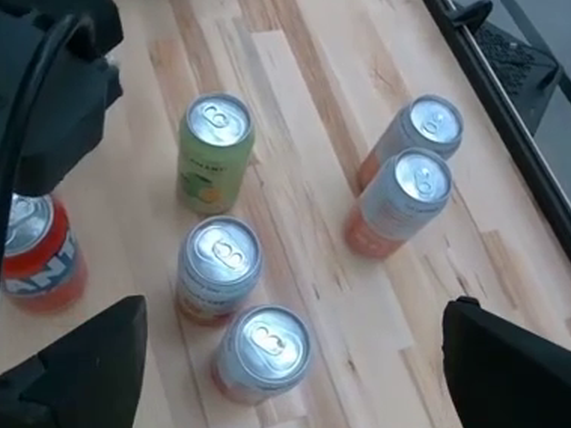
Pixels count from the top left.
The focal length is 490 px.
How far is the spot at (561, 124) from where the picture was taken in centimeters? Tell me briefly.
It's 204.5 cm away.
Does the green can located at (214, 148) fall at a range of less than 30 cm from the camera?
No
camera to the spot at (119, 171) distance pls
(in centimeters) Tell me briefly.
Roughly 50.2 cm.
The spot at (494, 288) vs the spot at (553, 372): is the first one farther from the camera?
Yes
